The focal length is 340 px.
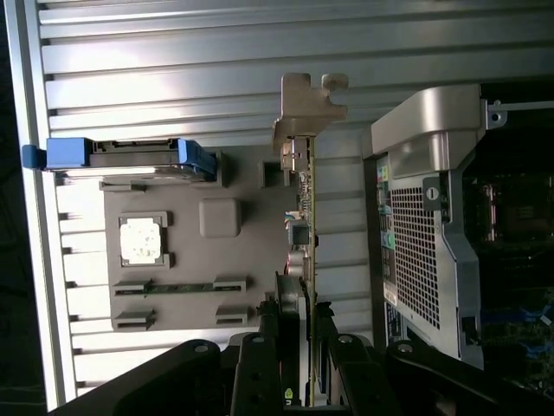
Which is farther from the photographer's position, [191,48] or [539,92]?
[191,48]

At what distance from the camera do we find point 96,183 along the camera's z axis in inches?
15.48

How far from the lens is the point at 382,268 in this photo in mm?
383

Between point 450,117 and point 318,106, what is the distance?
141 millimetres

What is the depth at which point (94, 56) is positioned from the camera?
1.276 feet

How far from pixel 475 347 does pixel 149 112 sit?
38.7 centimetres

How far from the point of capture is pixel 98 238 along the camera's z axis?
15.58 inches

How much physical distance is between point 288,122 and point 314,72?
28.7 centimetres

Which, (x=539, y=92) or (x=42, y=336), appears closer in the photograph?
(x=539, y=92)

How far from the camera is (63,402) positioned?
1.333ft

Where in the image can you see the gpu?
[305,199]

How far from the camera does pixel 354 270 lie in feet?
1.306

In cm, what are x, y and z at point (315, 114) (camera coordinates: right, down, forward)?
(1.5, -3.7, 13.1)

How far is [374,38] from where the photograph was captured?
1.278ft

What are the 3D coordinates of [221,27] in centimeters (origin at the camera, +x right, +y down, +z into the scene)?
(-6.3, -21.2, 38.8)

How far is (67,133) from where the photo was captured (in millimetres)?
393

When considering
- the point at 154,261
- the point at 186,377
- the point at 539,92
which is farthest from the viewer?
the point at 154,261

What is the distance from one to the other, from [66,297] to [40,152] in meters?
0.230
